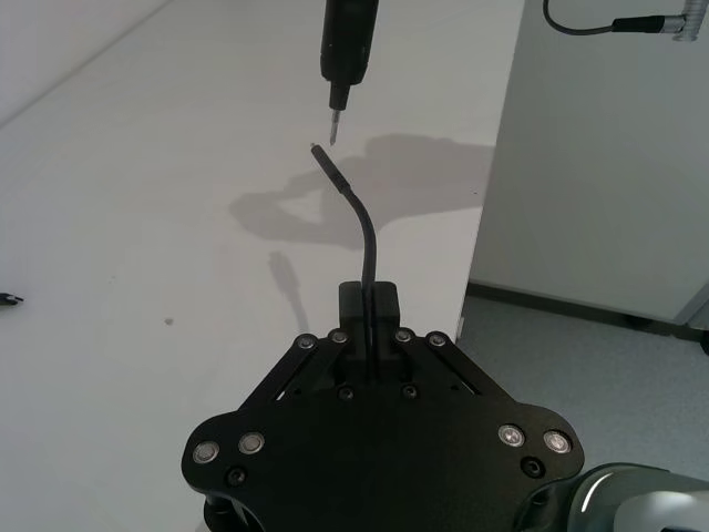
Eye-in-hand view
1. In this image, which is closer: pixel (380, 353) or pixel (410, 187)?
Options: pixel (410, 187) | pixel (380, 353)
pixel (380, 353)
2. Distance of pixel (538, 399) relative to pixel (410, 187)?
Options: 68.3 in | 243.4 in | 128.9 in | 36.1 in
36.1 in
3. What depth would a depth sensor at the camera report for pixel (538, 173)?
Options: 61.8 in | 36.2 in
36.2 in
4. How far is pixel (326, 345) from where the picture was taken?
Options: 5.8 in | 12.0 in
5.8 in
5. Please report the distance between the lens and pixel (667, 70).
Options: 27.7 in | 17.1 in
27.7 in
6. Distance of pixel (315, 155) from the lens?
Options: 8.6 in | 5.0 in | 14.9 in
14.9 in
